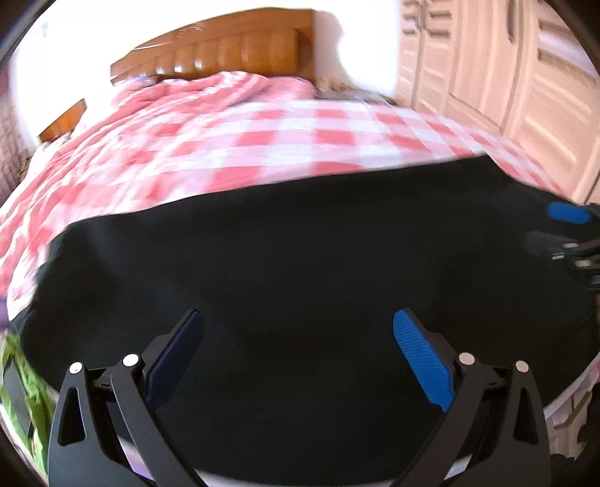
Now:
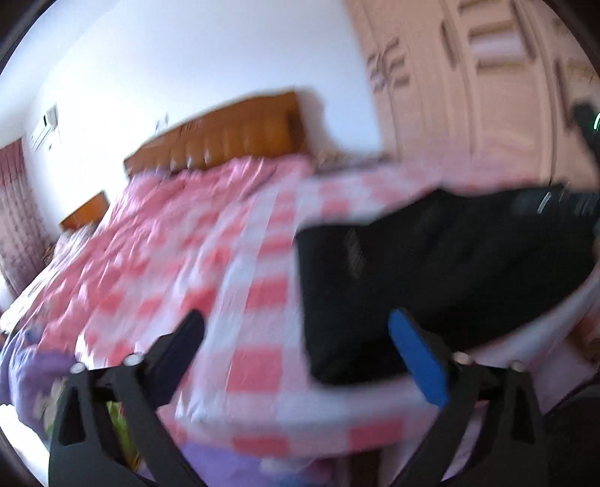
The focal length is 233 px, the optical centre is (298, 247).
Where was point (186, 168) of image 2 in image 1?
[173, 76]
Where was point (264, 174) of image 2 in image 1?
[255, 89]
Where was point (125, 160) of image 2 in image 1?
[111, 65]
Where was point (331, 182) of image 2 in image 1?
[333, 108]
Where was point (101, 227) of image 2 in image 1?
[73, 139]
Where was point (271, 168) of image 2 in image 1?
[265, 85]
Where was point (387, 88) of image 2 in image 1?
[420, 35]
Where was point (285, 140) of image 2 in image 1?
[288, 61]
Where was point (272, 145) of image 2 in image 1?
[272, 64]
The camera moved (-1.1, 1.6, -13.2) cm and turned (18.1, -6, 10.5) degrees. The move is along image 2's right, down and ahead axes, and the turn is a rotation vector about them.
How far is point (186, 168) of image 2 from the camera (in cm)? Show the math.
Same point in image 1: (173, 76)
Lens distortion: too large to triangulate
Depth by eye ≈ 168.9 cm
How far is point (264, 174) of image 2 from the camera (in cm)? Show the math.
Same point in image 1: (255, 89)
Lens distortion: too large to triangulate
Depth by eye ≈ 128.0 cm
